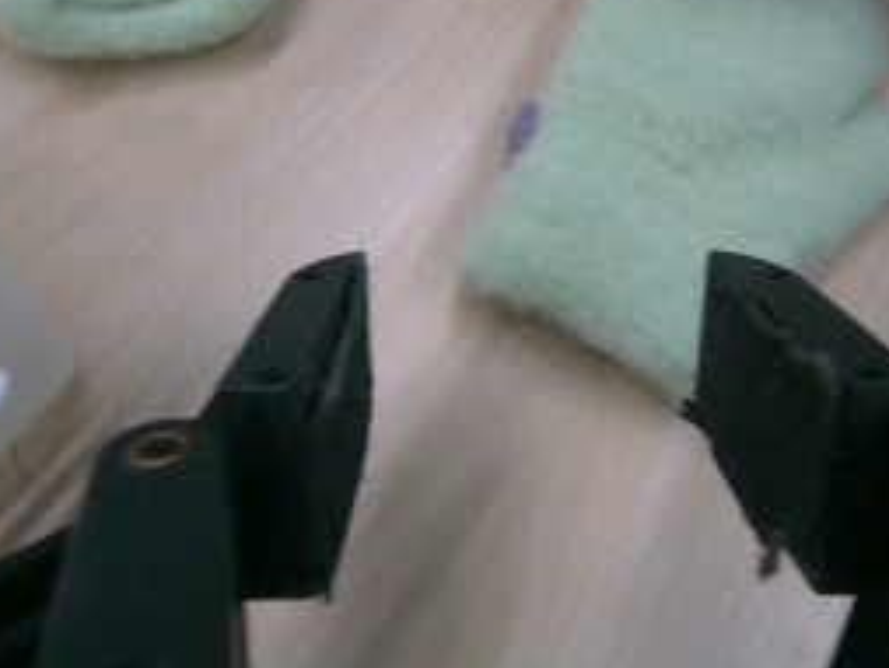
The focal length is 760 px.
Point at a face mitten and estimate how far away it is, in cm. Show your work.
Pixel: (705, 138)
Edge pixels: (549, 70), (846, 236)
Apparent span = sqrt((846 - 549)^2 + (236 - 70)^2) = 340 px
Real span ≈ 6.8 cm
Depth = focal length * real span / apparent span = 760 * 6.8 / 340 = 15.2 cm
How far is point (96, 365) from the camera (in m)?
0.14
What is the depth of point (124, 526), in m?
0.06
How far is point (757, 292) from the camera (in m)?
0.09
